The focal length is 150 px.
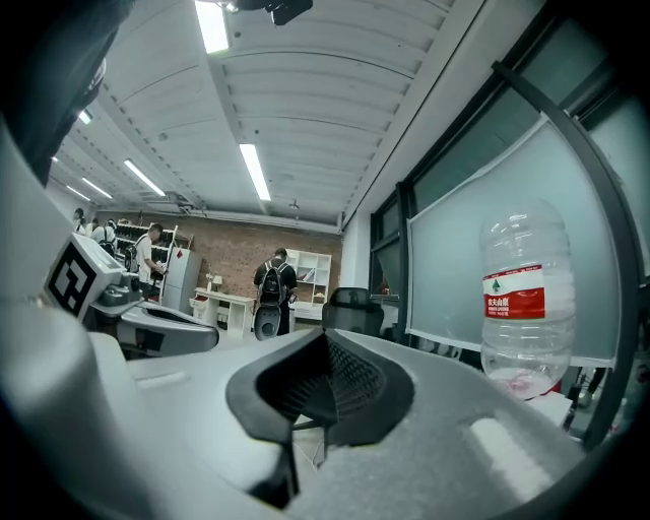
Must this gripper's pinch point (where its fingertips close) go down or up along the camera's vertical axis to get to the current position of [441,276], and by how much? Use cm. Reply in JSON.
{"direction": "down", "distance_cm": 12.7}

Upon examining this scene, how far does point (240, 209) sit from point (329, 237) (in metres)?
2.257

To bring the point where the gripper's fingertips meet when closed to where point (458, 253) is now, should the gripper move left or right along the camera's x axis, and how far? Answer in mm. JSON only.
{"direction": "right", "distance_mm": 1026}

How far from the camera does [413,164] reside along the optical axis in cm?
145.2

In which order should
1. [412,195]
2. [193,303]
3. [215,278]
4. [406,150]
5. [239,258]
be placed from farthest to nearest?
[239,258] > [215,278] > [193,303] > [412,195] > [406,150]

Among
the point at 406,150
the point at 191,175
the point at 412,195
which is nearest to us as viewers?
the point at 406,150

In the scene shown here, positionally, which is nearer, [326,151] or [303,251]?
[326,151]

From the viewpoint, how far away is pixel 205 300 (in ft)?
8.270

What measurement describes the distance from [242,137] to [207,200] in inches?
89.32

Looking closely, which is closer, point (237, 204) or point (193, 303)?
point (193, 303)

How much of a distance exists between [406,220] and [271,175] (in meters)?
2.158

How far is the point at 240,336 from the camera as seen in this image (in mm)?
2567

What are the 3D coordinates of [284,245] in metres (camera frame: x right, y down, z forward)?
(-0.924, -0.236, 3.477)

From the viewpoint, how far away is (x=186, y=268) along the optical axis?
2554 millimetres

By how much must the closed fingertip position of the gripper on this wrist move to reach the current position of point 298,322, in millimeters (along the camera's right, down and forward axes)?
(-565, 1380, 2994)

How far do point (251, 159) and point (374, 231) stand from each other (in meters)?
2.142

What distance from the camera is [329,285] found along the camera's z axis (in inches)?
132.39

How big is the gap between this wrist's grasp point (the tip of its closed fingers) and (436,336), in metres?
1.454

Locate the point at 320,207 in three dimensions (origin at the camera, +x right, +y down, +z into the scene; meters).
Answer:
(-0.094, -1.010, 3.159)

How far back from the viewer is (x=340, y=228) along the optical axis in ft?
11.045

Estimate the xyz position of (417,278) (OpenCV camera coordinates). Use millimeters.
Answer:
(940, 236, 1406)

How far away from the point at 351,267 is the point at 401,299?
3.924ft

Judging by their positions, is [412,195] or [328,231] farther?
[328,231]

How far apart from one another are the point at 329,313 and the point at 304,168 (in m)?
2.032

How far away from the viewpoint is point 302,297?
10.427ft

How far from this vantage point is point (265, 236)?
3.476m

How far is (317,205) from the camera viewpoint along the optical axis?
3.103m
